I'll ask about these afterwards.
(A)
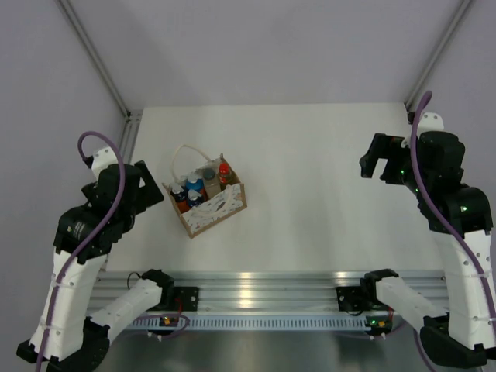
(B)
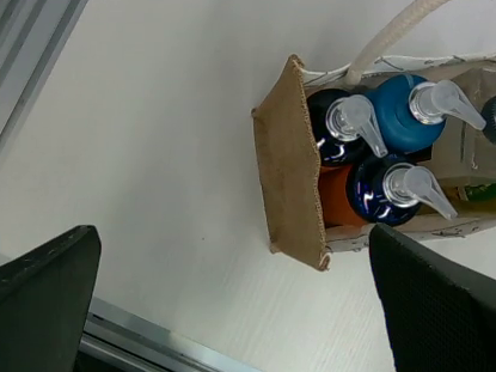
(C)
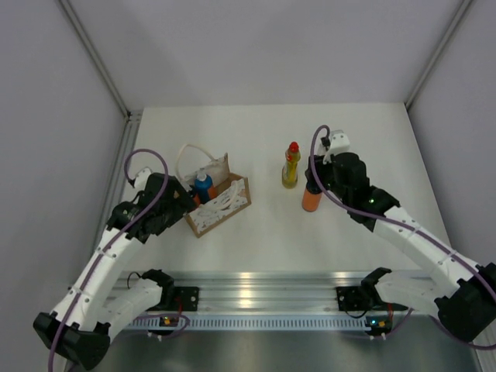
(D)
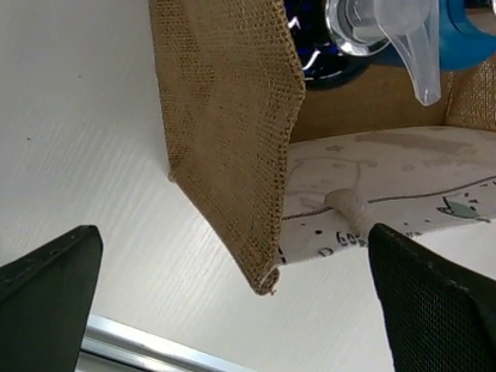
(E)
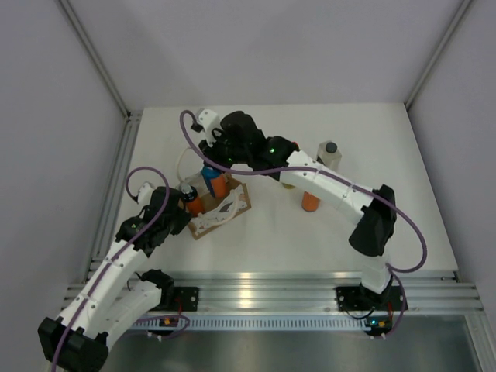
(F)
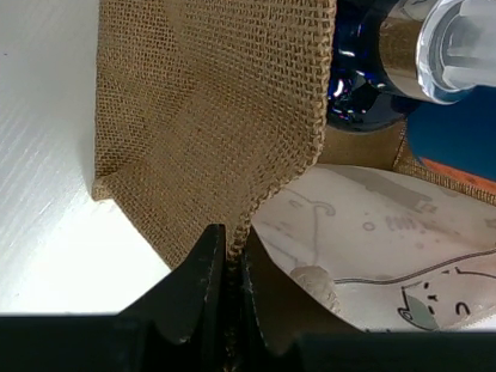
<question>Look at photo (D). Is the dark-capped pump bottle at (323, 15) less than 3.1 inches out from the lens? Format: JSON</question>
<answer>{"estimate": false}</answer>
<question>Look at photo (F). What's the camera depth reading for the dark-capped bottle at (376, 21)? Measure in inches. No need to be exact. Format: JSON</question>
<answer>{"estimate_in": 4}</answer>
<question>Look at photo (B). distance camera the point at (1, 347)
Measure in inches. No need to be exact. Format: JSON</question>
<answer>{"estimate_in": 3}</answer>
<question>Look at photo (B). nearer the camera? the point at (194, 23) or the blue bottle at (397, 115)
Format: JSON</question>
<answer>{"estimate": "blue bottle at (397, 115)"}</answer>
